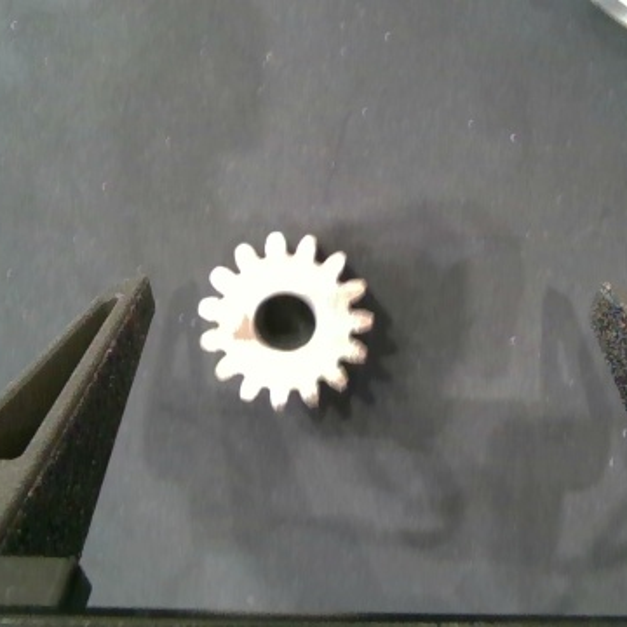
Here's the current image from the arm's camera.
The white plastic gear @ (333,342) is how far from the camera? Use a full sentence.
The range from the camera to the white plastic gear @ (333,342) is 14 cm.
